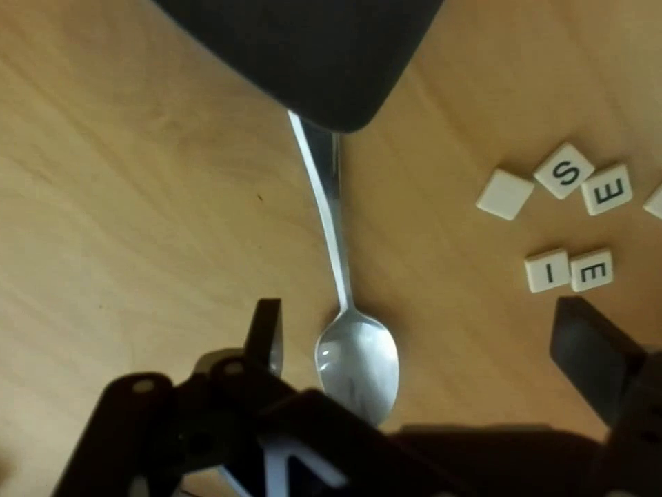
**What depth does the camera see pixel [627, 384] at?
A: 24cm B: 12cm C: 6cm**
B

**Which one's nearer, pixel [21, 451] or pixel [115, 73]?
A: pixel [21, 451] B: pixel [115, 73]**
B

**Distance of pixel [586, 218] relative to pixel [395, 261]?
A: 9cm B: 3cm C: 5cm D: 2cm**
A

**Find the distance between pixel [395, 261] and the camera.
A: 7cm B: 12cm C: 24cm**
C

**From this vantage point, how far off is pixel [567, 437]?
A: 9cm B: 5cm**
A

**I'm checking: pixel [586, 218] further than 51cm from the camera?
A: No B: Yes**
A

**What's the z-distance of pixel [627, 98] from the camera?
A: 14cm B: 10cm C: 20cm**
C

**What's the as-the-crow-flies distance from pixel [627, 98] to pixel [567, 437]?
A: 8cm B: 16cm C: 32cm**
B

